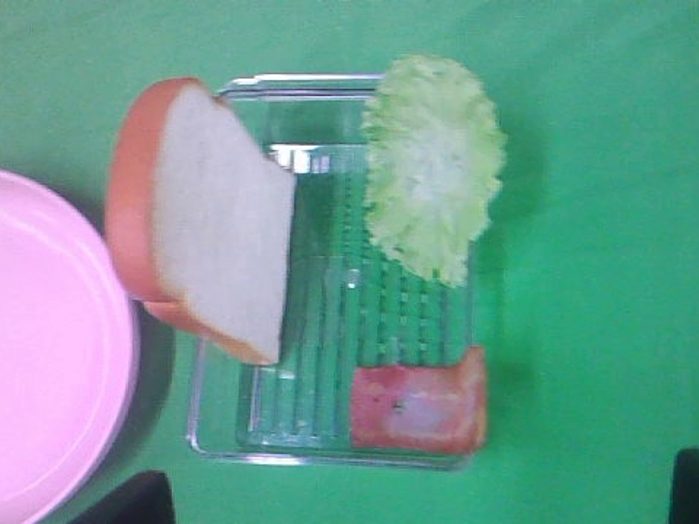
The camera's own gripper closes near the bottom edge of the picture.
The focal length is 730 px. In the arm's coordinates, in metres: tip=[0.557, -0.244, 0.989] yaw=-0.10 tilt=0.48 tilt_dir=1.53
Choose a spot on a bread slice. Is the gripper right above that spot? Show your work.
Bread slice: pixel (197, 204)
Going straight down, the gripper lands at: (411, 441)
Gap right in the picture ≈ -0.089 m
Gap up in the picture ≈ 0.101 m
Picture right, in the arm's axes = (cos(yaw), sin(yaw)) = (cos(-0.10), sin(-0.10)) = (0.995, -0.100)
Picture up, in the arm's axes = (-sin(yaw), cos(yaw)) = (0.100, 0.995)
Move = gap right × picture right + gap up × picture up = -0.089 × (0.995, -0.100) + 0.101 × (0.100, 0.995) = (-0.078, 0.109) m
Goal = tip + move = (0.557, -0.244) + (-0.078, 0.109) = (0.479, -0.135) m
Distance to move = √((-0.078)² + 0.109²) = 0.134 m
Lined up (within 0.02 m)? 0.134 ≥ 0.02, so no
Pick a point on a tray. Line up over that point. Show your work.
Tray: pixel (358, 312)
Going straight down, the gripper lands at: (411, 441)
Gap right in the picture ≈ -0.029 m
Gap up in the picture ≈ 0.068 m
Picture right, in the arm's axes = (cos(yaw), sin(yaw)) = (cos(-0.10), sin(-0.10)) = (0.995, -0.100)
Picture up, in the arm's axes = (-sin(yaw), cos(yaw)) = (0.100, 0.995)
Move = gap right × picture right + gap up × picture up = -0.029 × (0.995, -0.100) + 0.068 × (0.100, 0.995) = (-0.022, 0.071) m
Goal = tip + move = (0.557, -0.244) + (-0.022, 0.071) = (0.535, -0.173) m
Distance to move = √((-0.022)² + 0.071²) = 0.074 m
Lined up already (within 0.02 m)? 0.074 ≥ 0.02, so no
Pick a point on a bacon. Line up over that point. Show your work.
Bacon: pixel (427, 408)
Going straight down, the gripper lands at: (411, 441)
Gap right in the picture ≈ 0.007 m
Gap up in the picture ≈ 0.018 m
Picture right, in the arm's axes = (cos(yaw), sin(yaw)) = (cos(-0.10), sin(-0.10)) = (0.995, -0.100)
Picture up, in the arm's axes = (-sin(yaw), cos(yaw)) = (0.100, 0.995)
Move = gap right × picture right + gap up × picture up = 0.007 × (0.995, -0.100) + 0.018 × (0.100, 0.995) = (0.009, 0.017) m
Goal = tip + move = (0.557, -0.244) + (0.009, 0.017) = (0.566, -0.227) m
Distance to move = √(0.009² + 0.017²) = 0.019 m
Lined up already (within 0.02 m)? 0.019 < 0.02, so yes
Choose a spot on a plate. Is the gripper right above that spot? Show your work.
Plate: pixel (38, 313)
Going straight down, the gripper lands at: (411, 441)
Gap right in the picture ≈ -0.202 m
Gap up in the picture ≈ 0.067 m
Picture right, in the arm's axes = (cos(yaw), sin(yaw)) = (cos(-0.10), sin(-0.10)) = (0.995, -0.100)
Picture up, in the arm's axes = (-sin(yaw), cos(yaw)) = (0.100, 0.995)
Move = gap right × picture right + gap up × picture up = -0.202 × (0.995, -0.100) + 0.067 × (0.100, 0.995) = (-0.194, 0.087) m
Goal = tip + move = (0.557, -0.244) + (-0.194, 0.087) = (0.363, -0.157) m
Distance to move = √((-0.194)² + 0.087²) = 0.213 m
Lined up (within 0.02 m)? 0.213 ≥ 0.02, so no
